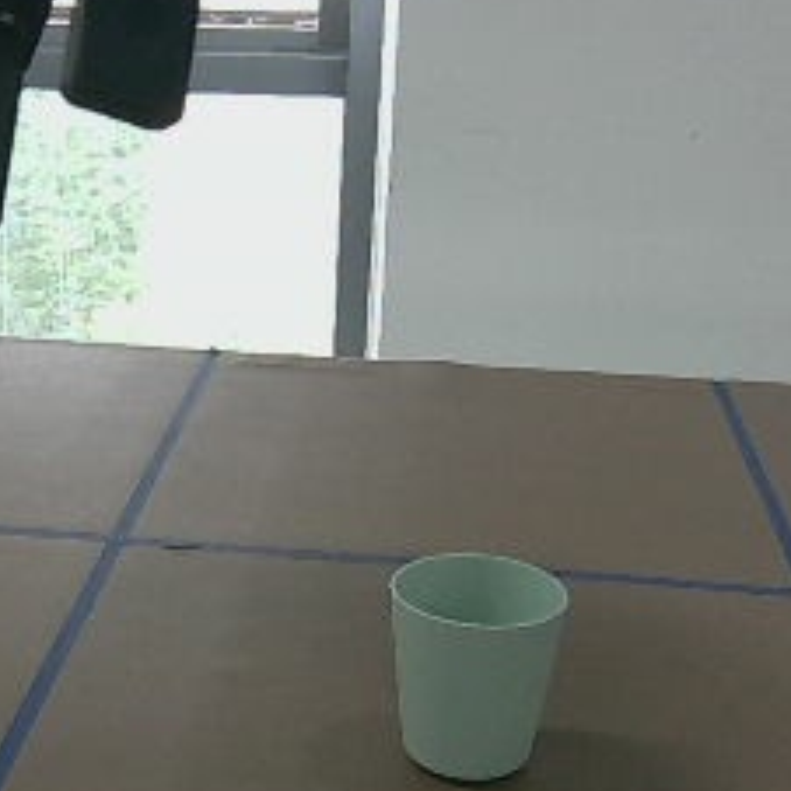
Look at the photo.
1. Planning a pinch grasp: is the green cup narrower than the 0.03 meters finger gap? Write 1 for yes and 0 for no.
0
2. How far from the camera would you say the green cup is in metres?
Close to 0.756 meters.
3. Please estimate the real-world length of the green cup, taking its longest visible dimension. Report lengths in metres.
I'd guess 0.106 meters.
